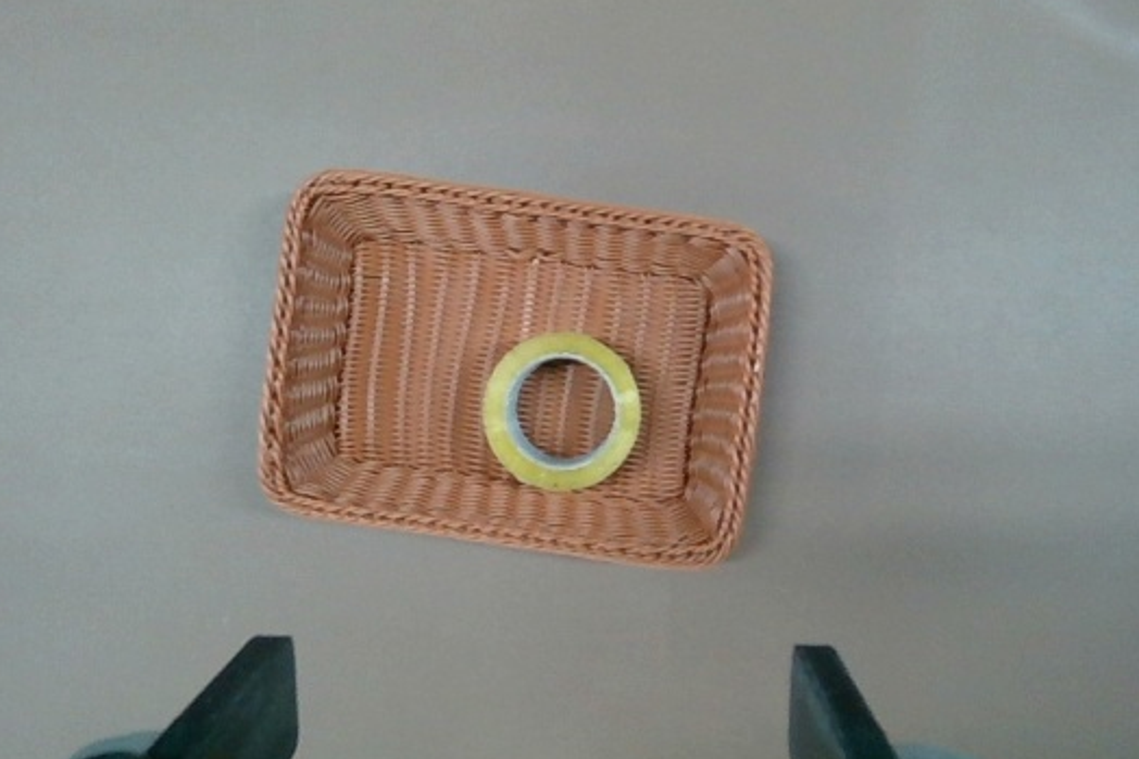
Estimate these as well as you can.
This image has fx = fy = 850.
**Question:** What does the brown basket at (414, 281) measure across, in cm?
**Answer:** About 34.2 centimetres.

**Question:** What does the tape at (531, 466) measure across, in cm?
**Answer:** About 11.3 centimetres.

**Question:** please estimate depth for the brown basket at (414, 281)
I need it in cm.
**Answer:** The depth is 64.5 centimetres.

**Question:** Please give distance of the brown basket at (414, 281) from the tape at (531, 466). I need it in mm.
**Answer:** approx 171 millimetres

